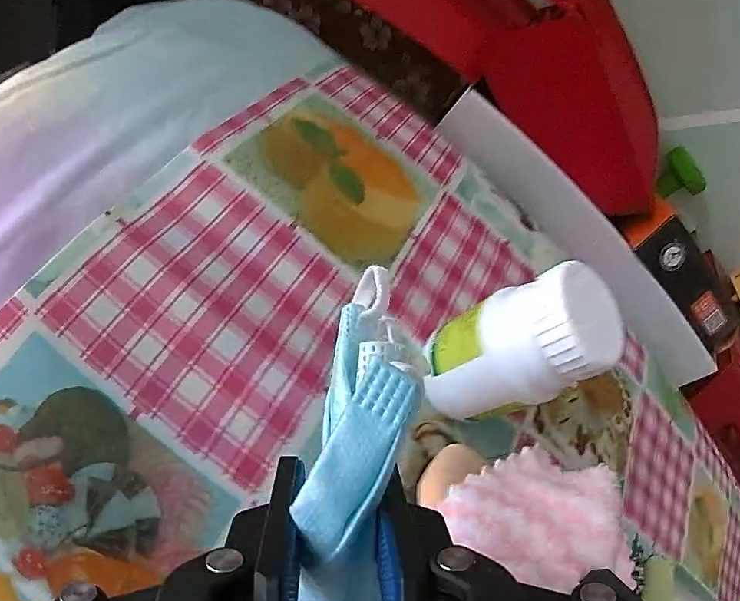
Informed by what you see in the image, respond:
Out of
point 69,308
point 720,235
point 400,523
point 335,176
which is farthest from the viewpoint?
point 720,235

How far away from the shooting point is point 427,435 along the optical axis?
24.3cm

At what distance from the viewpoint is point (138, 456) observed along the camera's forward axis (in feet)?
0.534

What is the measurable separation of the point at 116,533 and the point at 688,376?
0.561 m

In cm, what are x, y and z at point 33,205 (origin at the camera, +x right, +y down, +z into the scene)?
(-15.7, -5.0, 17.8)

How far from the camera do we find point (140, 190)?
213 mm

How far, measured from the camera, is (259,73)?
29.9cm

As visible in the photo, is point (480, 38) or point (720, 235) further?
point (720, 235)

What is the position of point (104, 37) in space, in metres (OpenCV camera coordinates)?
(-0.172, -0.184, 0.246)

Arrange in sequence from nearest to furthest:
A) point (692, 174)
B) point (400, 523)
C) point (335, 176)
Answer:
point (400, 523)
point (335, 176)
point (692, 174)

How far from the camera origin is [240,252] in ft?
0.758

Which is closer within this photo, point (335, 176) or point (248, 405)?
point (248, 405)

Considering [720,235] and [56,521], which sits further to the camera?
[720,235]

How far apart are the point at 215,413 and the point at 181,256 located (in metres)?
0.077

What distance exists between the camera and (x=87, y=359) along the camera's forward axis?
6.55 inches

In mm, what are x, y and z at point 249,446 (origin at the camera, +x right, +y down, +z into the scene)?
(-52, 62, 191)

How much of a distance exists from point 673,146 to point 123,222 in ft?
2.359

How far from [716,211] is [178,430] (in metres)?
0.793

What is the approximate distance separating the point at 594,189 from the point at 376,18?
0.306m

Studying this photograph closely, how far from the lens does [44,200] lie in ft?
0.598

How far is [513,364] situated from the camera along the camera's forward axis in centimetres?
20.0

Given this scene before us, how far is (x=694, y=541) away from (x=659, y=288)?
10.09 inches

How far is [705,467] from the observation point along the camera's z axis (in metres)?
0.393
